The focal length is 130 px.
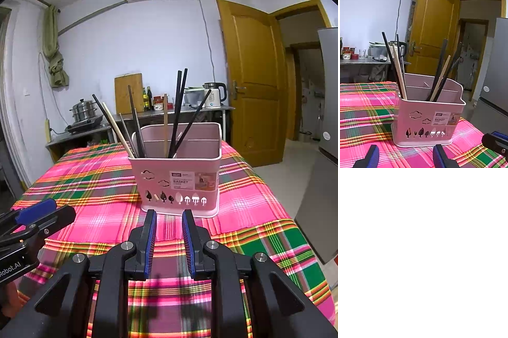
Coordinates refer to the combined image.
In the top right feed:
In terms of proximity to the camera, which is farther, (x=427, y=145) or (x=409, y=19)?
(x=409, y=19)

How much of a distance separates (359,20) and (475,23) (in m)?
2.692

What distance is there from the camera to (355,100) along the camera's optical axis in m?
0.414

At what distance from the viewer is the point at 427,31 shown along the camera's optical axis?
5.498 feet

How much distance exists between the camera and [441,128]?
11.13 inches

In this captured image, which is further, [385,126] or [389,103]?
[389,103]

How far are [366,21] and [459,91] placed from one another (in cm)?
164.6

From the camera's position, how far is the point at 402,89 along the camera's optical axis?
0.235 meters

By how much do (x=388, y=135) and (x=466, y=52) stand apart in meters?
3.856

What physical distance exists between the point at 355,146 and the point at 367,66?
4.914 ft

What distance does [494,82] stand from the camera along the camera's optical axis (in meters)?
1.041

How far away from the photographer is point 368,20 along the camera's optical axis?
4.903ft

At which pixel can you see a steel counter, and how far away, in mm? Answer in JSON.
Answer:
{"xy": [345, 63], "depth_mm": 1087}

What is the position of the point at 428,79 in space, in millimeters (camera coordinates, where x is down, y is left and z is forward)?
(-12, -12, 337)

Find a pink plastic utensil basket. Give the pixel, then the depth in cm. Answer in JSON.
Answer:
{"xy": [425, 124], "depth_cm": 26.5}

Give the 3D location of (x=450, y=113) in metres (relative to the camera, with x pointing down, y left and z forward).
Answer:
(0.060, -0.056, 0.274)

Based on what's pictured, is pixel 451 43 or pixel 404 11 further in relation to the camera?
pixel 451 43

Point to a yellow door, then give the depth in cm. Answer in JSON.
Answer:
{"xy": [431, 28], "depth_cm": 170.6}

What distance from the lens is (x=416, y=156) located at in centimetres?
23.9

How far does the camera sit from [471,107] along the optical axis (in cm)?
263.5
